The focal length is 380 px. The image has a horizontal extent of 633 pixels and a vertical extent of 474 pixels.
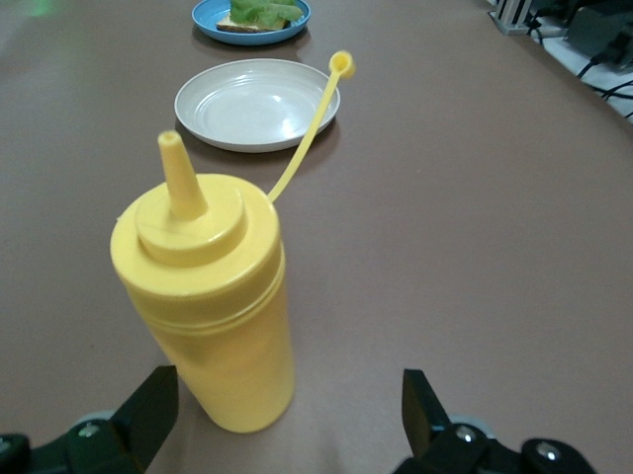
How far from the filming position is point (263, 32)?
608 millimetres

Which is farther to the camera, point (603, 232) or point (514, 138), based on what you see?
point (514, 138)

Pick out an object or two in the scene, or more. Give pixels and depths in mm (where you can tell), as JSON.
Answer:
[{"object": "round glossy blue plate", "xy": [228, 38], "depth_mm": 588}, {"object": "ruffled green lettuce leaf", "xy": [265, 11]}, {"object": "round cream-white plate", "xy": [255, 104], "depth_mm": 487}, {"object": "brown tabletop", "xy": [465, 227], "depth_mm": 362}, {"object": "upright yellow plastic squeeze bottle", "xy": [209, 316], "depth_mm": 131}]

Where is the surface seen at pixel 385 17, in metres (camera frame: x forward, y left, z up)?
(0.696, -0.122, 0.407)

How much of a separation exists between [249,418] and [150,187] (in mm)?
268

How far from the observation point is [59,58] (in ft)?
1.871

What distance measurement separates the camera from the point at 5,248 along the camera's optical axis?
1.106ft

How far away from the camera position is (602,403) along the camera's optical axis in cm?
25.9

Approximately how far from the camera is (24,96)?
1.642 ft

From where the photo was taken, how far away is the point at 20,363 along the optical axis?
270mm

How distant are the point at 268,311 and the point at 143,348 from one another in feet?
0.579

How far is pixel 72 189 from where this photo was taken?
0.388 m

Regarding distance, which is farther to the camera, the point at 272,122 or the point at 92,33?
the point at 92,33

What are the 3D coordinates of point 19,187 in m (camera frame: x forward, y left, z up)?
(0.388, 0.307, 0.053)

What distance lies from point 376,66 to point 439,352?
1.466ft

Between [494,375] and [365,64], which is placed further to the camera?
[365,64]

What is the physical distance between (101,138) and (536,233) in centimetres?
48.0

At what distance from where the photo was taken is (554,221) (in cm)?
36.9
